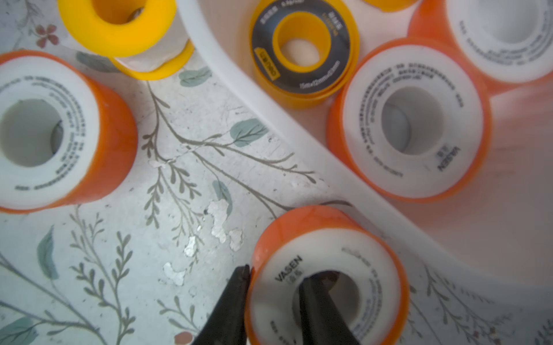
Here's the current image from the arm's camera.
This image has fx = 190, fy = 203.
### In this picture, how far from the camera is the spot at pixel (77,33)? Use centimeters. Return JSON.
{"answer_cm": 9.2}

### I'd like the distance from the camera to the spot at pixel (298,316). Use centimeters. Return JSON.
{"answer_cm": 7.9}

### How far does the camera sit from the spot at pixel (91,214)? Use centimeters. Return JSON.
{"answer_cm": 11.3}

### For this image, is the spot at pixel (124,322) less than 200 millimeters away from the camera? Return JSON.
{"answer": true}

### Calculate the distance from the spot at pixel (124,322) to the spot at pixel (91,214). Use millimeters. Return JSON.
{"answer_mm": 62}

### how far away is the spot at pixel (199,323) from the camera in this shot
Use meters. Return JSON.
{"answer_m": 0.112}

